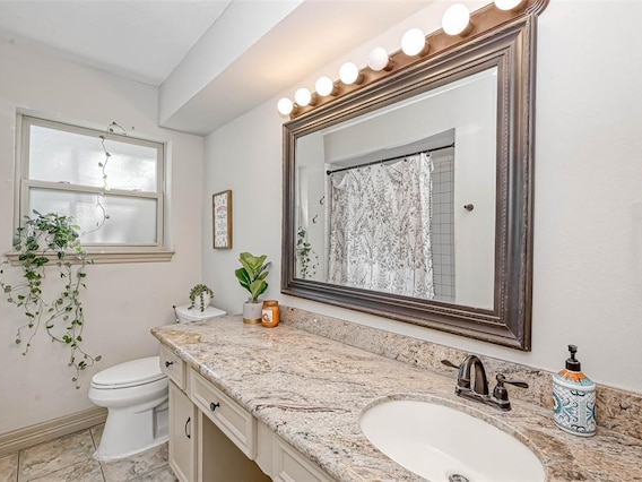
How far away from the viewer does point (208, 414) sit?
123cm

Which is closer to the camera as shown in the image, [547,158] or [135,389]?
[547,158]

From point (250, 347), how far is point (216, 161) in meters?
1.63

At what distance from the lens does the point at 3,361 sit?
188 cm

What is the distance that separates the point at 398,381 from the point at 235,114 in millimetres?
1943

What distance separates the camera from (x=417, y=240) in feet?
4.06

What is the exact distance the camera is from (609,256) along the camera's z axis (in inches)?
31.8

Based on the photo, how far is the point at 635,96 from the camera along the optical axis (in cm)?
78

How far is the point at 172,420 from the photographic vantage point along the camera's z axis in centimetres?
164

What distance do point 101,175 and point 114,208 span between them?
0.79 ft

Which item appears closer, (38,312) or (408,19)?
(408,19)

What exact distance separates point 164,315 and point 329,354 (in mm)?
1711

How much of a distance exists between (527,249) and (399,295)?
0.47m

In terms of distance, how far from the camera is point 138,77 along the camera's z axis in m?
2.26

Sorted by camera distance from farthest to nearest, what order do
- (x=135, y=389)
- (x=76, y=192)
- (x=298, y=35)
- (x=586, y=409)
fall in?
(x=76, y=192), (x=135, y=389), (x=298, y=35), (x=586, y=409)

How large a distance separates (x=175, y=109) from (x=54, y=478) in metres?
2.22

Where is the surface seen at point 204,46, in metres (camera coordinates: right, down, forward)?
(-0.66, -1.09, 1.82)

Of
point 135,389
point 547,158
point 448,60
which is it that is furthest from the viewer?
point 135,389

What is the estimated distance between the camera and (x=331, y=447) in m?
0.71

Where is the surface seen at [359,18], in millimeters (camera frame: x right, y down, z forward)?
(147, -847, 1247)

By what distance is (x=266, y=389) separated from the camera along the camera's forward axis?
3.25ft

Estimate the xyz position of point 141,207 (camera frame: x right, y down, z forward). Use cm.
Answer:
(-138, -25, 248)
